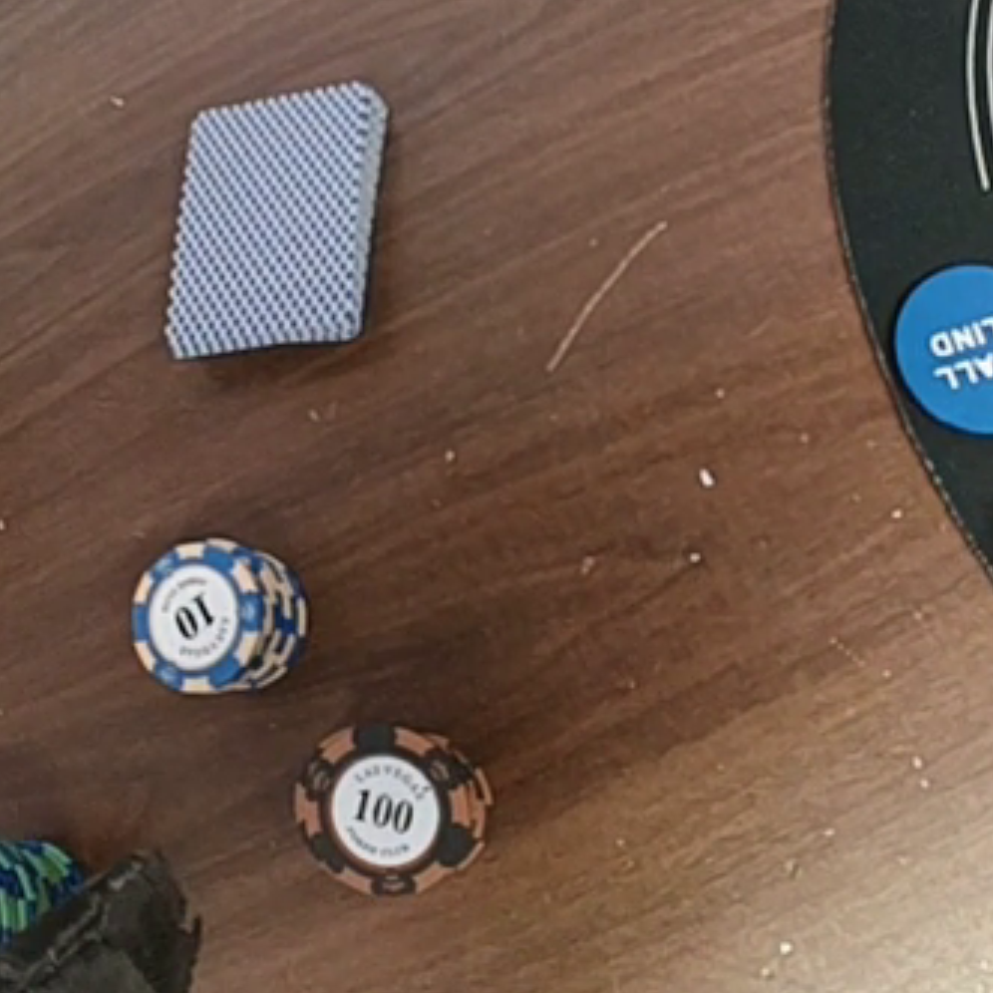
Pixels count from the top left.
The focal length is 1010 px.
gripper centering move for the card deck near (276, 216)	Left 9.9 cm, then up 1.9 cm.
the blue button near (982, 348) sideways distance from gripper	Right 10.5 cm.
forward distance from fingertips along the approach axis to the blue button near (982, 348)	18.2 cm.
